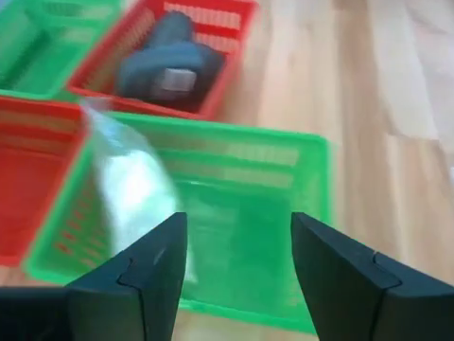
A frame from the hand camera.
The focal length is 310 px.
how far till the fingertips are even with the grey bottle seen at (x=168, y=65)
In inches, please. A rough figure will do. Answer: 6 in
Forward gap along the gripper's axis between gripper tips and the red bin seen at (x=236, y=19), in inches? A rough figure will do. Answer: 9 in
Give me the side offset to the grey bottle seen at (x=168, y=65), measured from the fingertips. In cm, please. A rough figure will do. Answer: 5 cm left
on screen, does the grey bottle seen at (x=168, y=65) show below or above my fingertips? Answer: Above
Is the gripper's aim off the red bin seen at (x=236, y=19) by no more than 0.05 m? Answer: No
